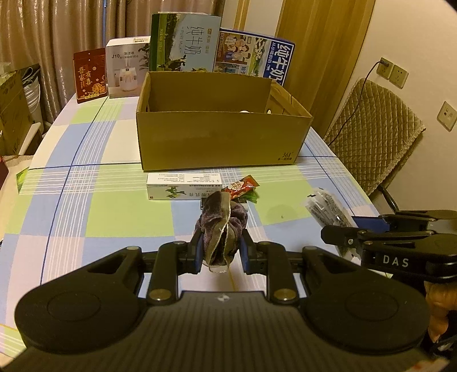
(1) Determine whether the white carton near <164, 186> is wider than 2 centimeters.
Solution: yes
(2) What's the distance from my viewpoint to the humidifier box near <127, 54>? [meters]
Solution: 0.502 meters
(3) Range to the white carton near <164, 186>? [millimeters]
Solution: 341 millimeters
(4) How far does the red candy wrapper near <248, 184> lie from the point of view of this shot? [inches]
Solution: 14.9 inches
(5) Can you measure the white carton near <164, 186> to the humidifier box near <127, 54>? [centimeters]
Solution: 45.3 centimeters
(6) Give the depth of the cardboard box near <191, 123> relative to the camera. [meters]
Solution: 0.344 meters
